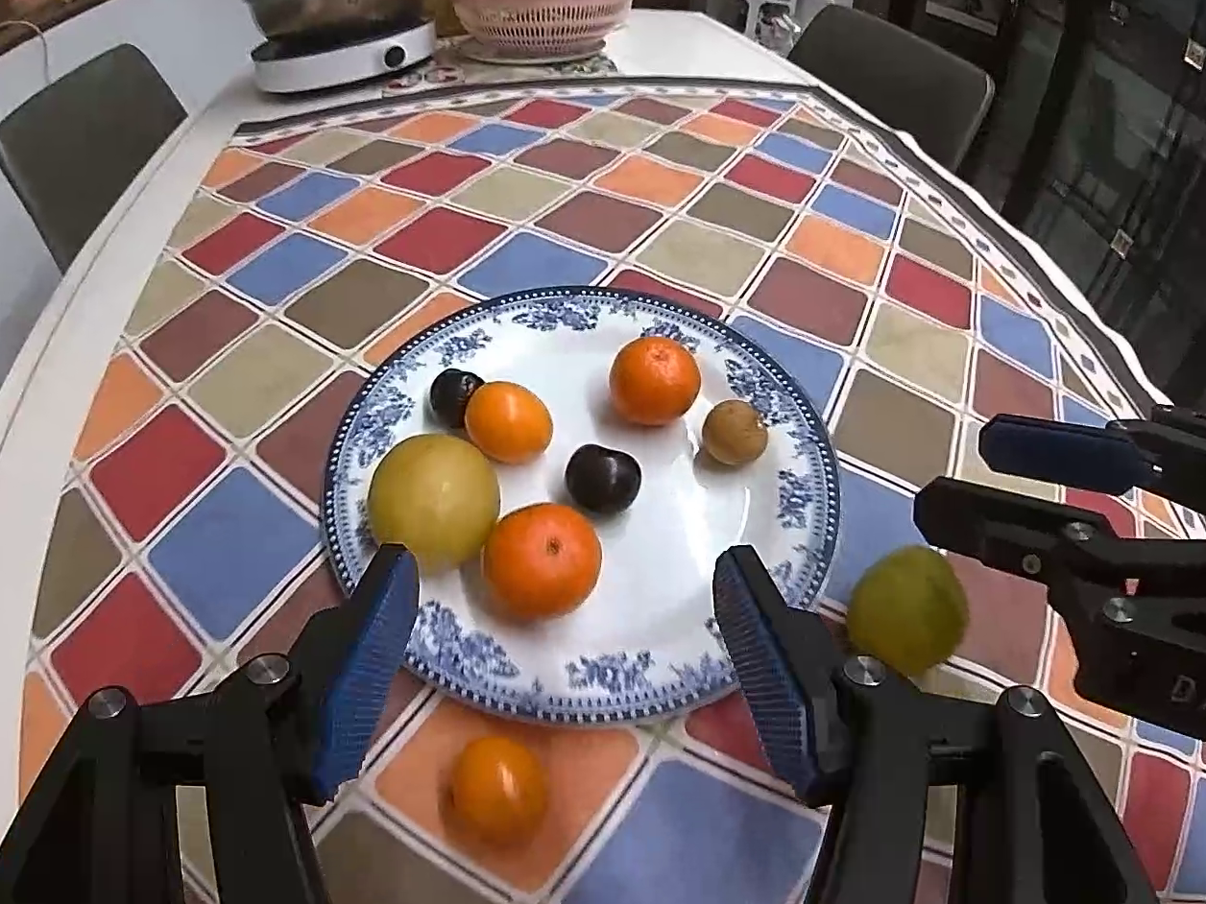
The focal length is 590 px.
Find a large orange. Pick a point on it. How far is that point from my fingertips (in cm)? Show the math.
Where the fingertips would meet: pixel (564, 559), depth ≈ 13.1 cm
Large orange: pixel (542, 557), depth ≈ 18.8 cm
Forward = object depth − fingertip depth = 18.8 − 13.1 = 5.7 cm
Right of the fingertips ≈ -0.7 cm
Down from the fingertips ≈ 1.4 cm
Distance = √(forward² + right² + down²) = √(5.7² + (-0.7)² + 1.4²) = 5.9 cm
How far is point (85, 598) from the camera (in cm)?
19.6
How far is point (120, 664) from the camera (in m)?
0.180
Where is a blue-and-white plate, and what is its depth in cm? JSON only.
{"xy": [639, 652], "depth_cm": 19.2}
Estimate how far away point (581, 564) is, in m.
0.192
